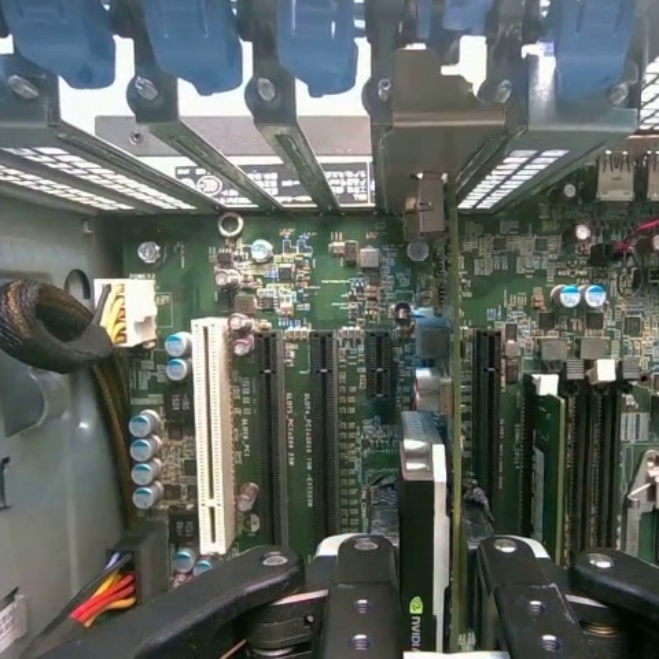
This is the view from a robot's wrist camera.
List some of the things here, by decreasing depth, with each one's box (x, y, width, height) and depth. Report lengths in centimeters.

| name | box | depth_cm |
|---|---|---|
| blue plastic latch | [546, 0, 91, 104] | 8.1 |
| blue plastic latch | [277, 0, 81, 97] | 8.1 |
| blue plastic latch | [0, 0, 115, 89] | 8.0 |
| blue plastic latch | [143, 0, 100, 95] | 7.9 |

